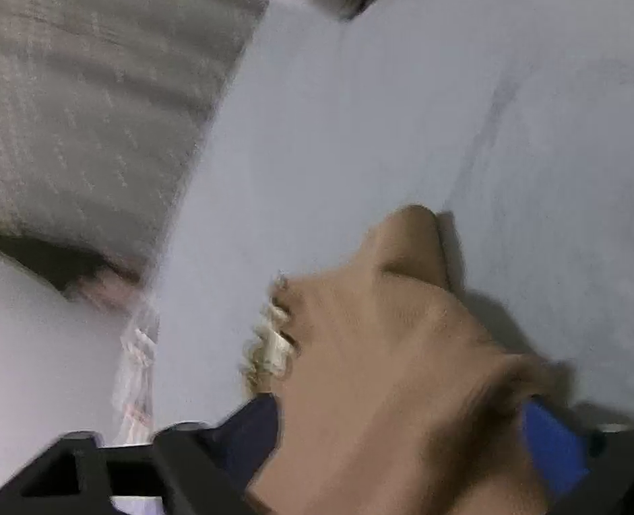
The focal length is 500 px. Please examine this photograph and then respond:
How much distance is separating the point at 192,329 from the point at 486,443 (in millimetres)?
653

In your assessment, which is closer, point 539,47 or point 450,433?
point 450,433

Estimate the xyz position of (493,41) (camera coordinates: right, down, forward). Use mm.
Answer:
(88, -115, 234)

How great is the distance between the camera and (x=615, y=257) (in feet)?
0.446

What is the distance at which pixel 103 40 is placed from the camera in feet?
6.764

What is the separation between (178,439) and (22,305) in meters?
2.810

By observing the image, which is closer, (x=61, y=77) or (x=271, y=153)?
(x=271, y=153)

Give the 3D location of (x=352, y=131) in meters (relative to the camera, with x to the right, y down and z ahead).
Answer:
(0.025, -0.097, 0.378)

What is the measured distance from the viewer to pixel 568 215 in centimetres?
16.0

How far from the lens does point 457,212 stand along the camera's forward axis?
0.224 m

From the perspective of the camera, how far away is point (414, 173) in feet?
0.891

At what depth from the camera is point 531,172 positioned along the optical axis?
0.184 meters

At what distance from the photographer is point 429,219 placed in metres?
0.222

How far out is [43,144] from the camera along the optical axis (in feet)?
7.594

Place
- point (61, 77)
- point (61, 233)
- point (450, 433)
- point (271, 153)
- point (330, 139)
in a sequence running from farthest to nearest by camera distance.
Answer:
1. point (61, 233)
2. point (61, 77)
3. point (271, 153)
4. point (330, 139)
5. point (450, 433)

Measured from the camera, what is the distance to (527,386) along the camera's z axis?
14.4cm

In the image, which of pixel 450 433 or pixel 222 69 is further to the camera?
pixel 222 69

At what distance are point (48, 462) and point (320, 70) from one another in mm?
507

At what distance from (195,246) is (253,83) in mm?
328

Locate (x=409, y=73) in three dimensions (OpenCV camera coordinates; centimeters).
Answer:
(5.8, -12.4, 31.6)

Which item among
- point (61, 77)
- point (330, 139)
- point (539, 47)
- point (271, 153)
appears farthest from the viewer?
point (61, 77)

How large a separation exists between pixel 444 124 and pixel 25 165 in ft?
8.906

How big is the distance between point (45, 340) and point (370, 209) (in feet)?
8.310
